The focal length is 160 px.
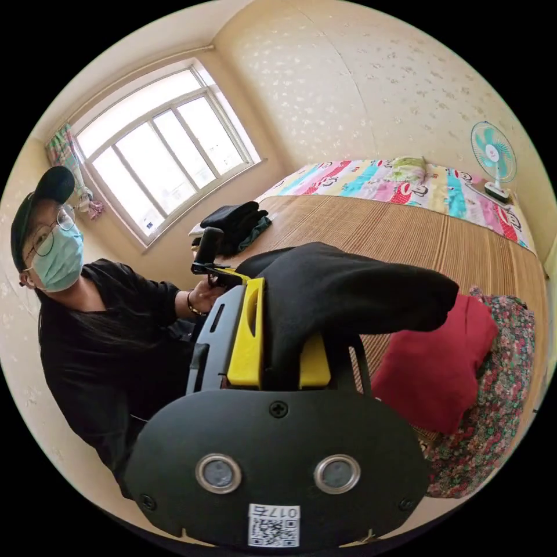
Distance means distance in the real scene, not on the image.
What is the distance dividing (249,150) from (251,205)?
4.772 feet

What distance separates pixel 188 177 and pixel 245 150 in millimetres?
821

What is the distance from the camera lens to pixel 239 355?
67 mm

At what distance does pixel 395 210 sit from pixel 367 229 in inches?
8.36

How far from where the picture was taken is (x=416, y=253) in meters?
0.472

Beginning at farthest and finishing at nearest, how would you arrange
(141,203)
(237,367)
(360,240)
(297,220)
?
(141,203)
(297,220)
(360,240)
(237,367)

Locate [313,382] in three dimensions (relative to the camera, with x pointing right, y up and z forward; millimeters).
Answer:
(14, -39, 58)

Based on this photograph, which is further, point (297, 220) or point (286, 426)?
point (297, 220)

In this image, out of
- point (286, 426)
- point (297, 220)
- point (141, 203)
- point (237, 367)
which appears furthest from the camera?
point (141, 203)

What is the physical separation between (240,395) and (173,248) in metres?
2.105

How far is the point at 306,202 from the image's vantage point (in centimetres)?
104.3

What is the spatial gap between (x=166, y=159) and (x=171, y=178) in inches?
10.28

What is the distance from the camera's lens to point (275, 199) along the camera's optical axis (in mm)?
1316

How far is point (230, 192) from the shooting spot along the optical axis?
1788mm

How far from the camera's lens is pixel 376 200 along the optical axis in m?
0.752

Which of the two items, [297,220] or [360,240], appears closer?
[360,240]

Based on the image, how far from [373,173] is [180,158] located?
2040mm

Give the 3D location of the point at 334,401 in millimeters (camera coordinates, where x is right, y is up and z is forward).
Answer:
(19, -40, 46)

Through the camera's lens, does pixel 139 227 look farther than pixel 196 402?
Yes

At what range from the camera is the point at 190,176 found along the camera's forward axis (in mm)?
1528

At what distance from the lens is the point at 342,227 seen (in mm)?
739

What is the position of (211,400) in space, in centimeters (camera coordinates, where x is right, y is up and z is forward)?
(-2.4, -4.0, 4.6)

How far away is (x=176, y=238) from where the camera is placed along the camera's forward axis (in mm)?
1666
